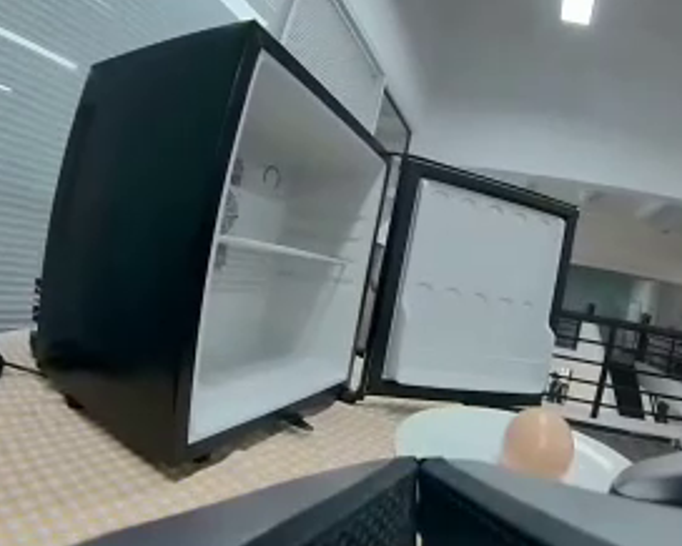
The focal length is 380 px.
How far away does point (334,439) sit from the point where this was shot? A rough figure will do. 55 cm.
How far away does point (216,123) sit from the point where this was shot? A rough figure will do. 36 cm.
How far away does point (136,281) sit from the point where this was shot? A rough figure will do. 40 cm.
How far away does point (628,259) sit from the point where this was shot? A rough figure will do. 358 cm.
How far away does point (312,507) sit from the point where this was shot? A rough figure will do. 8 cm.
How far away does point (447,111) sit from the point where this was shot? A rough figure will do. 330 cm.
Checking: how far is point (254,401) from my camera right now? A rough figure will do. 51 cm.
